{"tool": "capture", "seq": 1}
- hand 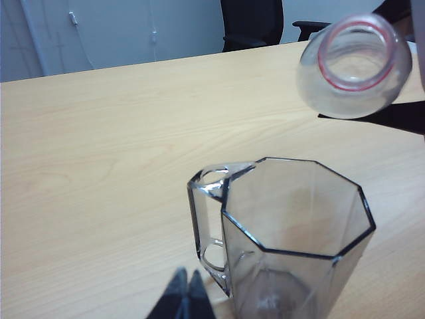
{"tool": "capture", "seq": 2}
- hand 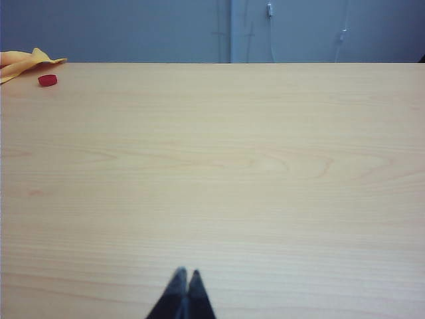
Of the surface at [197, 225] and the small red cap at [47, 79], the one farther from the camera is the small red cap at [47, 79].
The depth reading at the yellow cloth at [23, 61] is twenty-six inches.
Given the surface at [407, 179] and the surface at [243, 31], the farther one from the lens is the surface at [243, 31].
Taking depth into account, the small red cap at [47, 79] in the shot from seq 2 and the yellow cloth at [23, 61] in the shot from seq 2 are four inches apart.
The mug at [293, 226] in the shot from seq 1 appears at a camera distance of nine inches.
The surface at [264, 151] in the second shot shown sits fifteen inches from the camera.
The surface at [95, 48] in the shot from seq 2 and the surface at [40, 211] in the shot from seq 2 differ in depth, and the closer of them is the surface at [40, 211] in the shot from seq 2.
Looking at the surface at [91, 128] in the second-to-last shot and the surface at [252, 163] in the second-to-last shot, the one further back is the surface at [91, 128] in the second-to-last shot.
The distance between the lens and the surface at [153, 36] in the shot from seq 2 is seventy-two inches.
